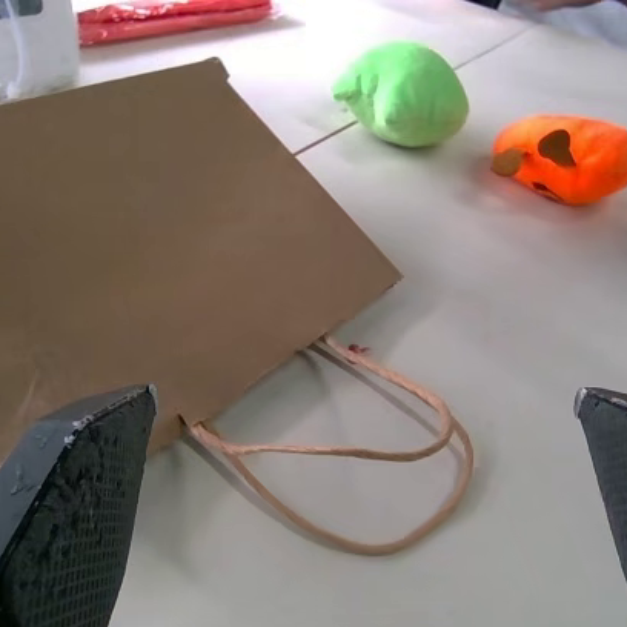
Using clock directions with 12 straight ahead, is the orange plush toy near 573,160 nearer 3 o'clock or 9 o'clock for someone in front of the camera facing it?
9 o'clock
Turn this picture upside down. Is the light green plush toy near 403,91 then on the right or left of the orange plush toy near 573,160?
right
